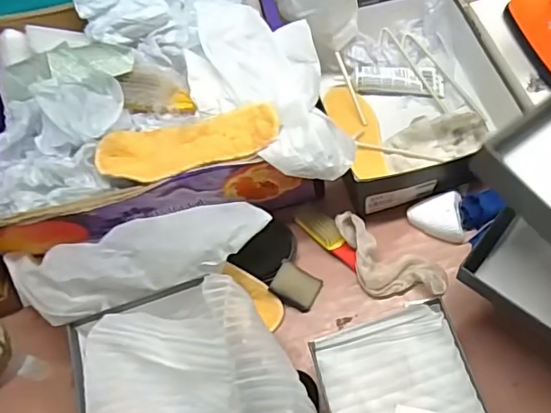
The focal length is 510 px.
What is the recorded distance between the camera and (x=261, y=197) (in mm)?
698

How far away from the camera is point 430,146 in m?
0.74

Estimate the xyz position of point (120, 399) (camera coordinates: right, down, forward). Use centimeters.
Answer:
(-15.7, 20.9, 59.5)

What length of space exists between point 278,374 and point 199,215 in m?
0.22

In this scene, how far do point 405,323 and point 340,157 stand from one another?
0.701ft

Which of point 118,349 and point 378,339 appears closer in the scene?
point 378,339

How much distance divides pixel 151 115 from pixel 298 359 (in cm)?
35.1

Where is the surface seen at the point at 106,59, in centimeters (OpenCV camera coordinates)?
(-19.0, -17.4, 70.4)

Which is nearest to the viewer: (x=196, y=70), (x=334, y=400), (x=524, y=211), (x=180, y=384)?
(x=524, y=211)

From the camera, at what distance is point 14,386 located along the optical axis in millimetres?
699

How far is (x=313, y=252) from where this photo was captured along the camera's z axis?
696 millimetres

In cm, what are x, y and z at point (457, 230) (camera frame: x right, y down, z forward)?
(24.6, 3.2, 65.6)

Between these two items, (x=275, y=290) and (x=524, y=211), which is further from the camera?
(x=275, y=290)

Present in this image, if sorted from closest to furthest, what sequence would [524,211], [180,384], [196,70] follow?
[524,211] → [180,384] → [196,70]

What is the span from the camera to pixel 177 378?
2.045 feet

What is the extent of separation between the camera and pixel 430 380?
0.51 meters

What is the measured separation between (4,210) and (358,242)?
0.40 metres

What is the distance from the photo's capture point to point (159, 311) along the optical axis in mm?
644

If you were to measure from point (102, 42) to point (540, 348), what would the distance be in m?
0.65

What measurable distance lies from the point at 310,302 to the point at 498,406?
0.27 m

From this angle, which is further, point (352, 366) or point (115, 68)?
point (115, 68)

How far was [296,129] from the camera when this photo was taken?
1.996 feet

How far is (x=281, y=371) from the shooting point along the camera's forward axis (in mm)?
512
